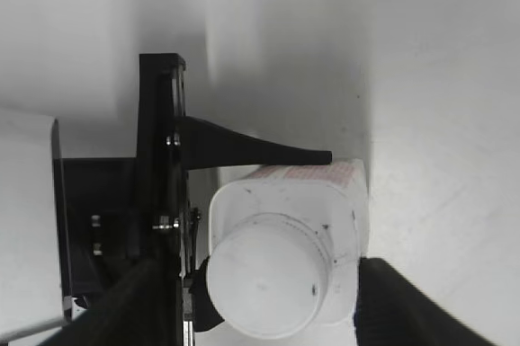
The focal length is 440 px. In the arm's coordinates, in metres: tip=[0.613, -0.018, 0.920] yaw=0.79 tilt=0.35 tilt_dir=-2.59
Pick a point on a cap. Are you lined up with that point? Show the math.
Cap: pixel (264, 280)
Going straight down, the gripper lands at: (273, 268)
Error right in the image ≈ -0.003 m
Error up in the image ≈ -0.004 m
Image right, in the arm's axes = (cos(yaw), sin(yaw)) = (cos(0.79), sin(0.79)) = (0.704, 0.710)
Image up, in the arm's axes = (-sin(yaw), cos(yaw)) = (-0.710, 0.704)
Move = error right × image right + error up × image up = -0.003 × (0.704, 0.710) + (-0.004) × (-0.710, 0.704) = (0.001, -0.005) m
Goal = tip + move = (0.613, -0.018) + (0.001, -0.005) = (0.614, -0.023) m
Distance to move = √(0.001² + (-0.005)²) = 0.005 m
Lined up (within 0.02 m)? 0.005 < 0.02, so yes
